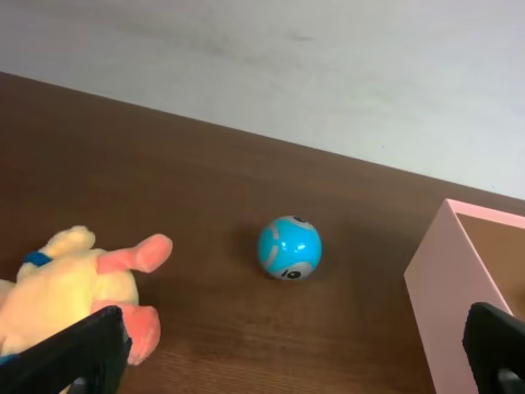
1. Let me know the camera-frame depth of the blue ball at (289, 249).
It's roughly 0.310 metres from the lens.
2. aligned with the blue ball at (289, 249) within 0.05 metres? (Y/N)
N
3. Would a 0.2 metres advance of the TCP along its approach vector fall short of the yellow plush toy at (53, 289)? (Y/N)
N
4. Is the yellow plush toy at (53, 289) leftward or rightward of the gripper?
From what I can see, left.
